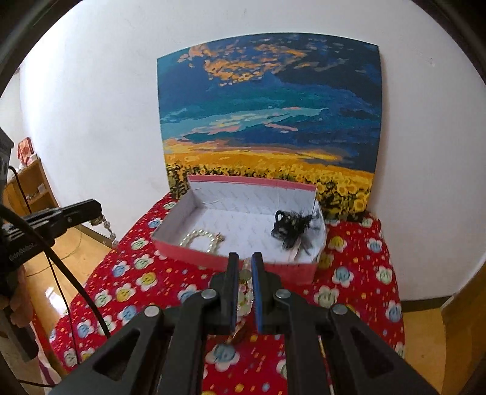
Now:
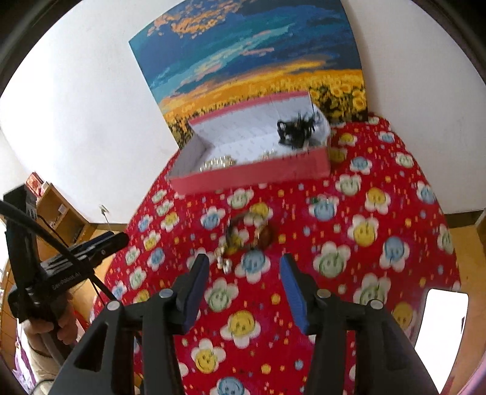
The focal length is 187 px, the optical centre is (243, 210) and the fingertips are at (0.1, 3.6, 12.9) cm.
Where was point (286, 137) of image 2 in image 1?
[280, 229]
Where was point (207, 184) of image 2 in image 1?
[190, 258]
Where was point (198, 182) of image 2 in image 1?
[182, 253]
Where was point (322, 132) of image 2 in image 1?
[315, 230]
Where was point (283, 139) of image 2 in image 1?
[276, 229]
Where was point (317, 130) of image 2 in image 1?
[312, 226]
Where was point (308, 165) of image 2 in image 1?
[295, 273]
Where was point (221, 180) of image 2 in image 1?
[205, 260]
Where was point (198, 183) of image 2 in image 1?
[181, 254]
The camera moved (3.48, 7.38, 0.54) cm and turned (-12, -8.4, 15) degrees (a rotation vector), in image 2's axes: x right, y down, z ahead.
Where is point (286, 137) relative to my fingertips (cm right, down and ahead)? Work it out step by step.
Match in image 1: (280, 229)
Lens distortion: too large to triangulate
Estimated depth ≈ 30.0 cm
Right of the camera ≈ 7.4 cm
Down from the camera ≈ -12.6 cm
From the fingertips = (right, down, depth) - fingertips = (7.4, -12.6, 30.0) - (0.1, 3.6, 12.9) = (7.3, -16.2, 17.1) cm
Between the fingers? no
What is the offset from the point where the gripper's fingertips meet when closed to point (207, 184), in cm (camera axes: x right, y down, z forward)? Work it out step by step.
Match in image 1: (190, 258)
Lens distortion: too large to triangulate
Estimated depth ≈ 30.6 cm
Right of the camera ≈ -6.1 cm
Down from the camera ≈ -4.4 cm
From the fingertips = (right, down, depth) - fingertips = (-6.1, -4.4, 30.6) - (0.1, 3.6, 12.9) = (-6.2, -8.0, 17.7) cm
Between the fingers? no
